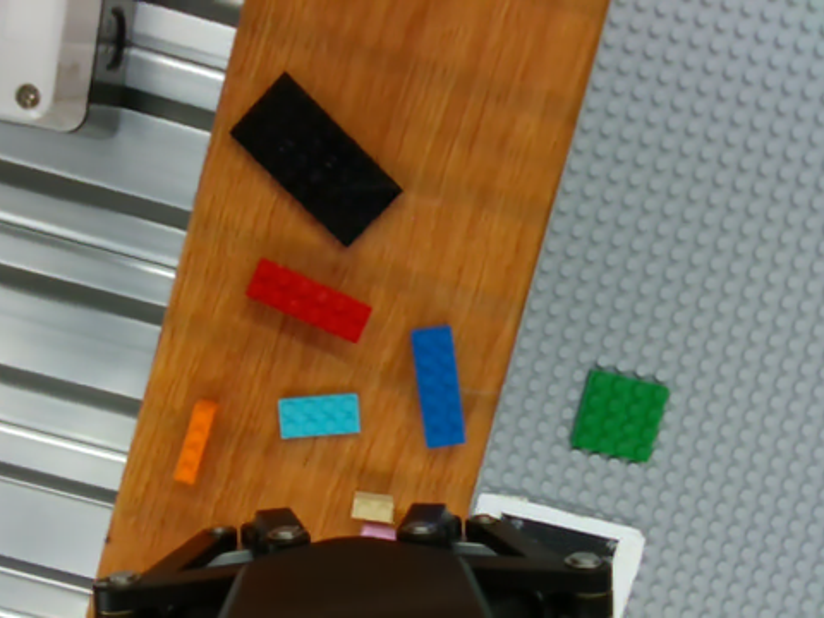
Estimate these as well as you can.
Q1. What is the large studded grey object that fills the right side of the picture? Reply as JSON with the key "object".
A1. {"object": "building-brick baseplate"}

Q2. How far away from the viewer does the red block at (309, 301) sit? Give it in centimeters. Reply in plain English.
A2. Relative to the camera, the red block at (309, 301) sits at a depth of 30.1cm.

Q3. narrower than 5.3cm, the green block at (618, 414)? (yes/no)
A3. Yes

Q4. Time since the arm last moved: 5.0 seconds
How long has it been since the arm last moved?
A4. 5.0 seconds

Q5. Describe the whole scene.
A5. Toy building bricks in several colours are spread over a wooden surface, seen from above. Ribbed metal lies to the left and a studded plate to the right. Part of a dark gripper shows at the bottom edge.

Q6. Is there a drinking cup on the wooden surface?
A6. No, there is no drinking cup on the wooden surface.

